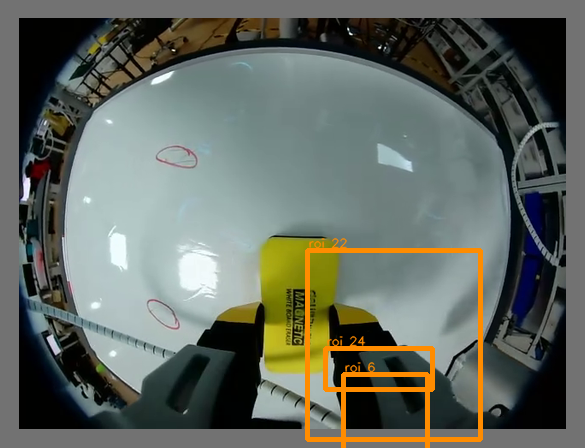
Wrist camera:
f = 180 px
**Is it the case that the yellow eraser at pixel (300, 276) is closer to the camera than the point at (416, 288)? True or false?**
true

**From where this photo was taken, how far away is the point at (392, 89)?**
about 5.4 inches

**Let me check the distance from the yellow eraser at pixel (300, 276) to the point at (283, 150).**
about 3.8 inches

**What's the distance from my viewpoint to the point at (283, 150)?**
about 5.3 inches

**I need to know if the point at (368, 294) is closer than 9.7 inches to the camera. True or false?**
true

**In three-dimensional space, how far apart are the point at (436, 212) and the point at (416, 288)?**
about 3.0 inches

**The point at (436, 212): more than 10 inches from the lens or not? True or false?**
false

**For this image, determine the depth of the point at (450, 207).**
about 5.5 inches

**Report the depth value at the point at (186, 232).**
about 5.3 inches

